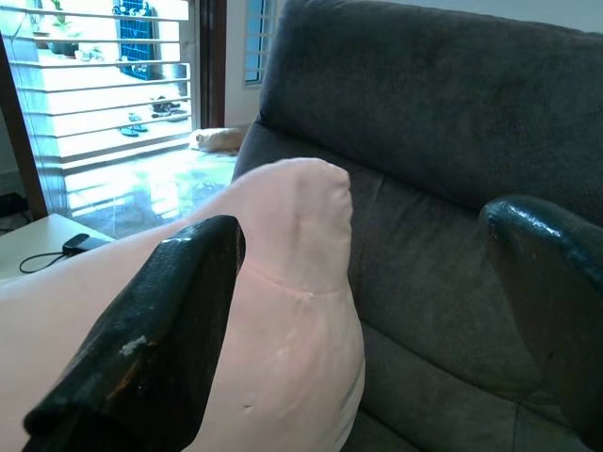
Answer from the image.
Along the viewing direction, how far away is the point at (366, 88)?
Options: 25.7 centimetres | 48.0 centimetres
48.0 centimetres
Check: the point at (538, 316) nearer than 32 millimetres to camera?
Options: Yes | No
No
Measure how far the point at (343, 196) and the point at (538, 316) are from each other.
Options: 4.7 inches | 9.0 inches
9.0 inches
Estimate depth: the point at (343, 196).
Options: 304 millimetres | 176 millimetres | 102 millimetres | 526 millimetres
304 millimetres
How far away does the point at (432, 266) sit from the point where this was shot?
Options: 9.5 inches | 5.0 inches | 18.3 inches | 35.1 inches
18.3 inches
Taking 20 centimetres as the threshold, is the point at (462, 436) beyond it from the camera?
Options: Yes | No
Yes
